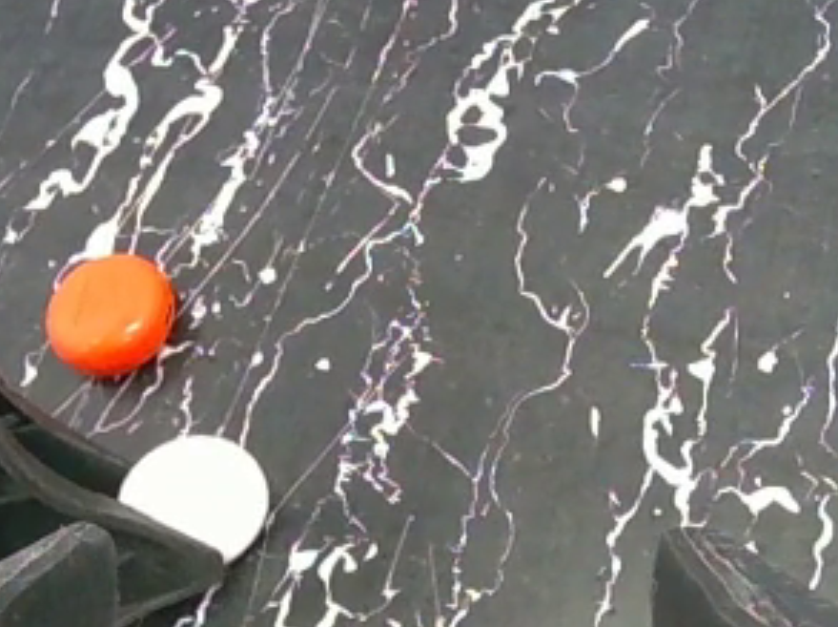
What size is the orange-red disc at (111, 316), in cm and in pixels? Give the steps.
Real size ≈ 4.8 cm
Opposite edges: (47, 316), (173, 316)
Size in pixels = 173 - 47 = 126 px
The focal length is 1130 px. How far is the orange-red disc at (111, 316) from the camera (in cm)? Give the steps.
Distance from the camera = focal length · real size / size in pixels = 1130 · 4.8 / 126 = 43.0 cm
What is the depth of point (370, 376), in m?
0.403
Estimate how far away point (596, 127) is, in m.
0.426
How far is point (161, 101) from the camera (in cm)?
48.9
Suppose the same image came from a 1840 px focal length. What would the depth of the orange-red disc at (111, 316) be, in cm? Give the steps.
Distance from the camera = focal length · real size / size in pixels = 1840 · 4.8 / 126 = 70.1 cm
